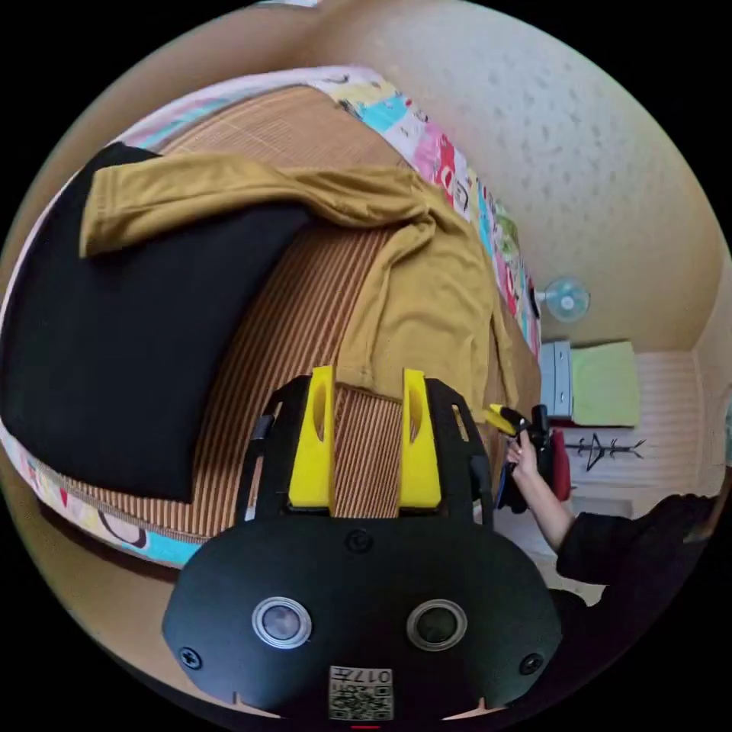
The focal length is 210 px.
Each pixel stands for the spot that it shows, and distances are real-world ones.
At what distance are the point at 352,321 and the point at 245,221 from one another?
185 mm

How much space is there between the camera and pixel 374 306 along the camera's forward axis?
315mm

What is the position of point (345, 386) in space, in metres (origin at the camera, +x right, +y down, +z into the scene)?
(-0.033, 0.016, 0.287)

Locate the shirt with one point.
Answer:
[427,297]

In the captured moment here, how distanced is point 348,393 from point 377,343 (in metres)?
0.093

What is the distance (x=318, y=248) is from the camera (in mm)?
269

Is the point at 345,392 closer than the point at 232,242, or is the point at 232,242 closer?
the point at 232,242

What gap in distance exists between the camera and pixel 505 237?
96.7 centimetres

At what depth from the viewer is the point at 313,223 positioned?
0.859 ft

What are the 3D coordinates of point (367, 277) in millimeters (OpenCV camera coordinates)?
(-4, -151, 315)

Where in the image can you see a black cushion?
(99, 358)

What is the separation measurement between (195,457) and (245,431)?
64mm

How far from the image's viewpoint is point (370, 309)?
1.027 ft

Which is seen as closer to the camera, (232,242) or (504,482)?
(232,242)

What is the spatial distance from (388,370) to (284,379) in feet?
0.534

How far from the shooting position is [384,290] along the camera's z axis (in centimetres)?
32.4

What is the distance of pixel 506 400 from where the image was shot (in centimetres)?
81.6

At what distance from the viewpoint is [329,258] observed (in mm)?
280
